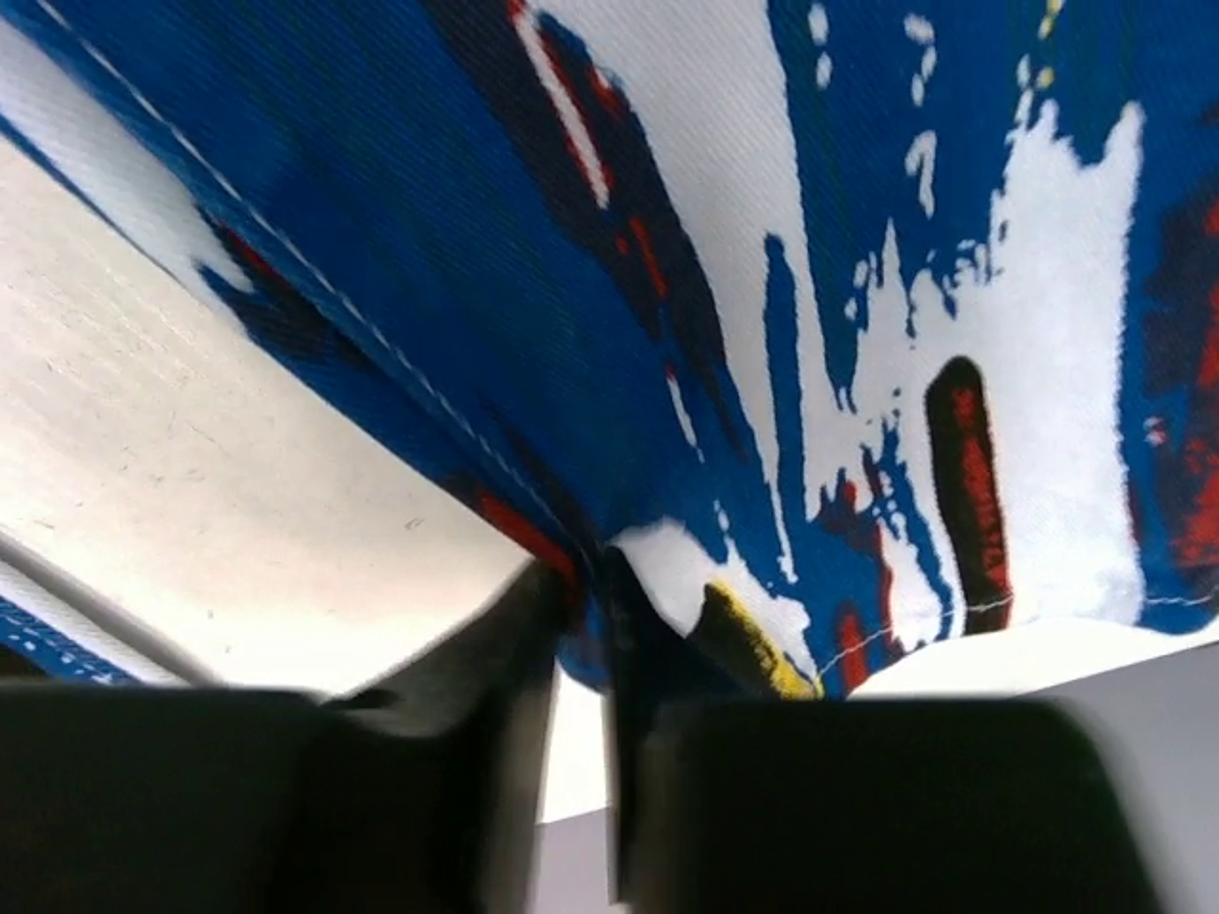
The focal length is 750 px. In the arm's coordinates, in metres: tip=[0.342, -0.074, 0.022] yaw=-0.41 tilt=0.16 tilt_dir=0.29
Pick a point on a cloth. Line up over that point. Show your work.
Cloth: pixel (814, 305)
Going straight down, the gripper lands at: (575, 527)
Error right in the picture ≈ 0.038 m
Error up in the picture ≈ 0.053 m
Picture right, in the arm's axes = (cos(yaw), sin(yaw)) = (cos(-0.41), sin(-0.41)) = (0.917, -0.399)
Picture up, in the arm's axes = (-sin(yaw), cos(yaw)) = (0.399, 0.917)
Move = error right × picture right + error up × picture up = 0.038 × (0.917, -0.399) + 0.053 × (0.399, 0.917) = (0.056, 0.033) m
Target = tip + move = (0.342, -0.074) + (0.056, 0.033) = (0.398, -0.041) m
Length of the move = √(0.056² + 0.033²) = 0.065 m
Lined up already (within 0.02 m)? 0.065 ≥ 0.02, so no
